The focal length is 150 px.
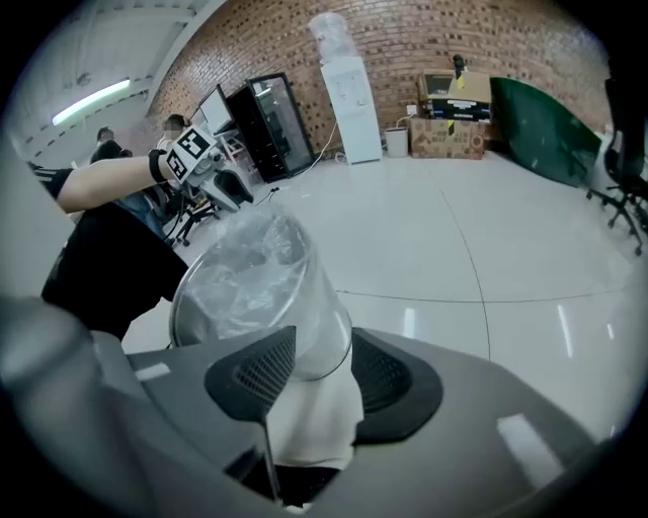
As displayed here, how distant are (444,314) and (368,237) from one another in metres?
0.36

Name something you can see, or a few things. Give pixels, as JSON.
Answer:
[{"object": "bag-covered basket", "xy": [184, 311]}]

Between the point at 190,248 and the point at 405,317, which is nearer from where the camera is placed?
the point at 405,317

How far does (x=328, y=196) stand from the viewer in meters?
0.91

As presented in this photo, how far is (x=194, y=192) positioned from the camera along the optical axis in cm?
24.7

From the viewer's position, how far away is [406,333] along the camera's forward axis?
316 millimetres

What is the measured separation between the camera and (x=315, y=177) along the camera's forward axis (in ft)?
4.08

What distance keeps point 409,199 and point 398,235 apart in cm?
26.5

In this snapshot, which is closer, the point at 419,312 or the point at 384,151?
the point at 419,312

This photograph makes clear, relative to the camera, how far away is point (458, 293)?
32.8 centimetres

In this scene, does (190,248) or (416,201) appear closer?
(416,201)

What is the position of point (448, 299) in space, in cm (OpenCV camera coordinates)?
(32.6, 12.2, 32.9)

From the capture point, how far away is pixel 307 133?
4.527ft

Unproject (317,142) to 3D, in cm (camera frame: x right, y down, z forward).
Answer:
(-7.9, -126.1, 149.9)

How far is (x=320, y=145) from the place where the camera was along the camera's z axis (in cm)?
151.6

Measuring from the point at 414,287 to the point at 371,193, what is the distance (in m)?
0.59

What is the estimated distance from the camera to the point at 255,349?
0.07 meters

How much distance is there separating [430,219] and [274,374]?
2.243 ft
